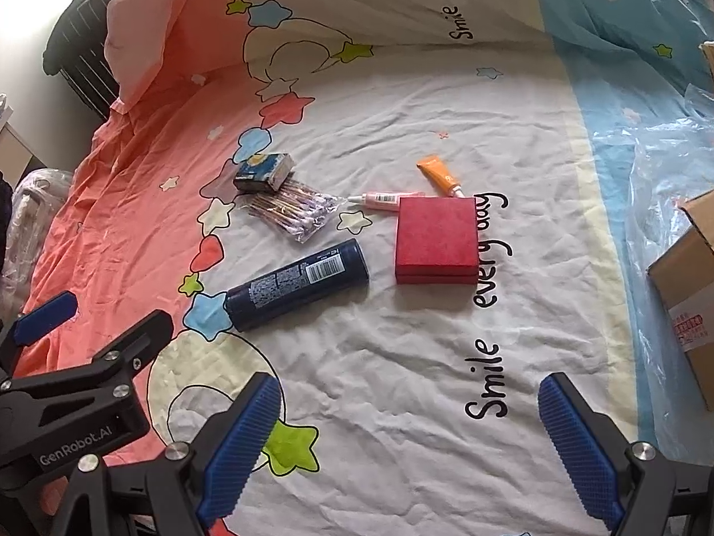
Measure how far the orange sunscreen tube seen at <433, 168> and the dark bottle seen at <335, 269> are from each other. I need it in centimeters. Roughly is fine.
About 15 cm, straight-line.
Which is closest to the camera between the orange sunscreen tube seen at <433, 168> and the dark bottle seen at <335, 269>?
The dark bottle, by the look of it.
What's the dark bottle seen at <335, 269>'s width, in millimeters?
37 mm wide.
